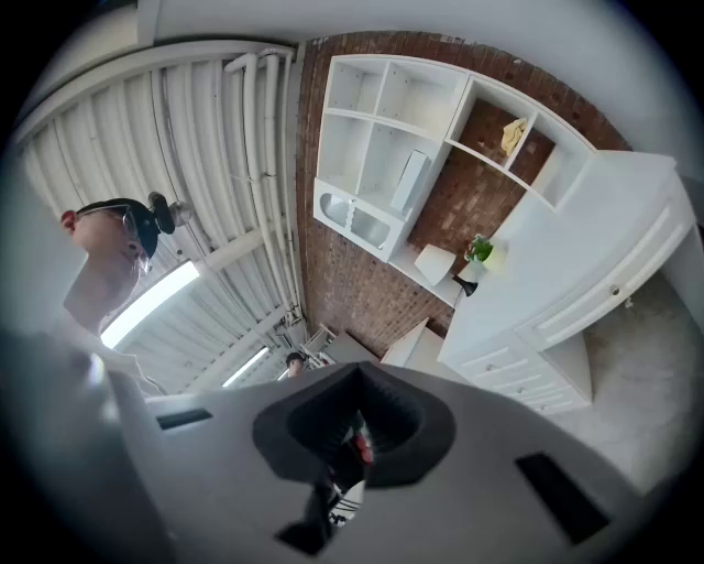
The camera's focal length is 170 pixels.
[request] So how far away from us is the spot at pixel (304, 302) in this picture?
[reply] 346.0 cm
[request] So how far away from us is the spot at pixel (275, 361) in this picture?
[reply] 429.4 cm
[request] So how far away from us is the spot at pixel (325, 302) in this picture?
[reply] 277.0 cm
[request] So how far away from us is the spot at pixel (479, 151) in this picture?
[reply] 61.1 cm
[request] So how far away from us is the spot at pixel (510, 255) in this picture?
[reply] 61.1 cm
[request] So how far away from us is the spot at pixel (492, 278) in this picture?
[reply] 68.4 cm
